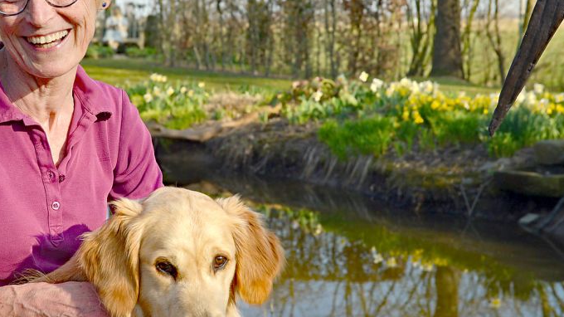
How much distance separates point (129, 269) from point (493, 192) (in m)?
5.78

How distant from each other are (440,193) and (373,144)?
1.01m

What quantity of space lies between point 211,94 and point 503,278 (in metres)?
7.71

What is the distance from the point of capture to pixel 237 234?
7.97 ft

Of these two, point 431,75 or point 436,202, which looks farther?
point 431,75

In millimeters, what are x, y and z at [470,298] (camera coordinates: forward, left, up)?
(5276, -1277, -946)

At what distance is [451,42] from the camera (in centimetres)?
1746

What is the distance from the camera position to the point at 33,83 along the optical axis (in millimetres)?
2478

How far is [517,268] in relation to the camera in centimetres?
594

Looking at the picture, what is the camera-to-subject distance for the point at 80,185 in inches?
98.9

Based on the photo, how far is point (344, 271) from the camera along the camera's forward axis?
5.75 m

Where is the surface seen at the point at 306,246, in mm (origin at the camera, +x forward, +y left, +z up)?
(6363, -201, -731)

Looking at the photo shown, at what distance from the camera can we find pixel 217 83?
1434cm

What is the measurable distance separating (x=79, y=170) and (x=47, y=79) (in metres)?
0.32

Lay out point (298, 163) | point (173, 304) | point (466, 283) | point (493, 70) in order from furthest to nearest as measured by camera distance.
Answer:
point (493, 70)
point (298, 163)
point (466, 283)
point (173, 304)

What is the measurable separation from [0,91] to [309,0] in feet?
42.0

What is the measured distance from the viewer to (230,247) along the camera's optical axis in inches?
93.1

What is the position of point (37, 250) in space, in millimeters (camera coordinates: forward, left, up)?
(2380, 769, -289)

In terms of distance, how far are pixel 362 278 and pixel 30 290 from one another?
3.67m

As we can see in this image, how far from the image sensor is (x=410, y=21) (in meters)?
19.0

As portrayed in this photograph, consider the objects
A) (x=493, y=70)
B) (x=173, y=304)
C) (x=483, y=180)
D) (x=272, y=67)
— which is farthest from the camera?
(x=493, y=70)

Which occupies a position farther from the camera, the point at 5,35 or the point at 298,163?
the point at 298,163

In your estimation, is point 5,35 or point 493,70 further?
point 493,70
